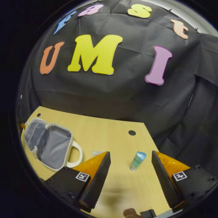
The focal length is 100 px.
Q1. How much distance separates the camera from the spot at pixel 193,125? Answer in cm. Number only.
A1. 66

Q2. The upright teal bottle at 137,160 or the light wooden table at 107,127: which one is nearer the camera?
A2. upright teal bottle

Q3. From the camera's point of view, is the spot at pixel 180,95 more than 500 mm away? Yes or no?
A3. yes

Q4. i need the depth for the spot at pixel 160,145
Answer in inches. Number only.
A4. 38

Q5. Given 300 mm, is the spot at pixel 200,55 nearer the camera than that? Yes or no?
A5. no

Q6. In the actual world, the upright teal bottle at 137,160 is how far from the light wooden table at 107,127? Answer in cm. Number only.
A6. 40

